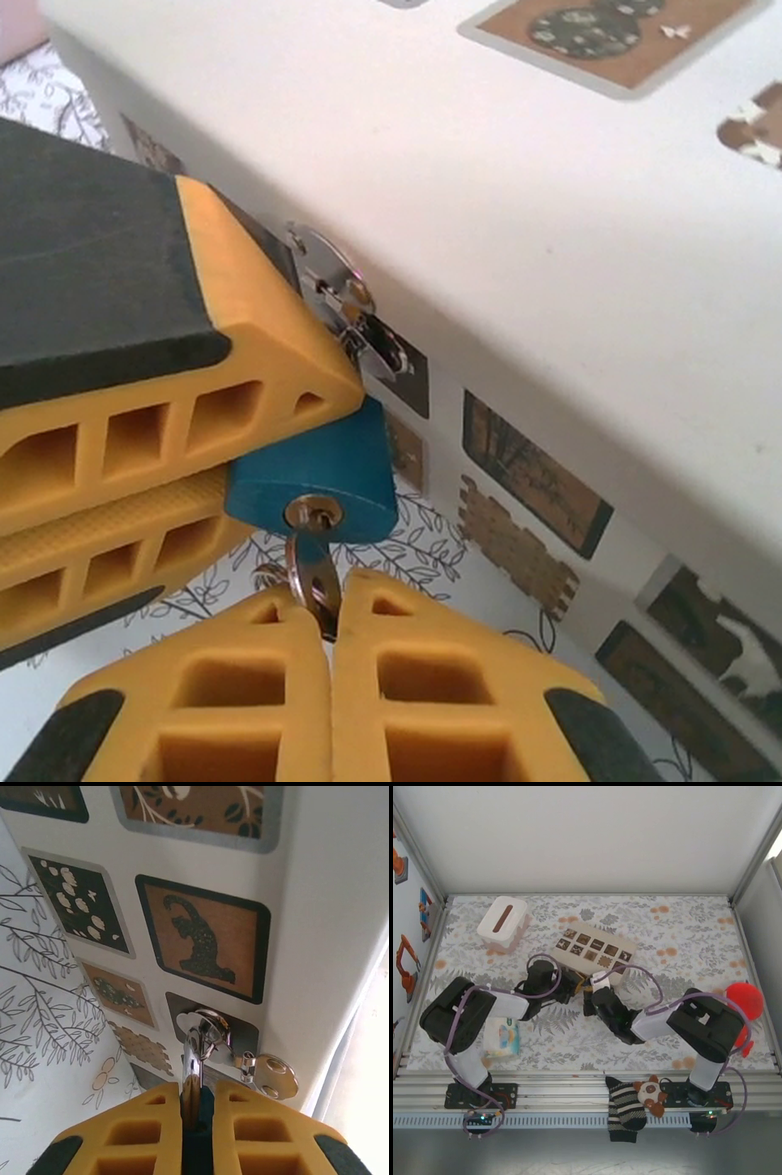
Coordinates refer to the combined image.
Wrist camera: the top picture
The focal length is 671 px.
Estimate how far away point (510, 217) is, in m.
0.09
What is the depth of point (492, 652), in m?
0.07
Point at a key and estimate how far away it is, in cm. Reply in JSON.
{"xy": [311, 557], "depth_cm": 9.3}
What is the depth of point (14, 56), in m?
0.32
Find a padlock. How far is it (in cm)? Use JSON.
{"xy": [306, 465], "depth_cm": 9.5}
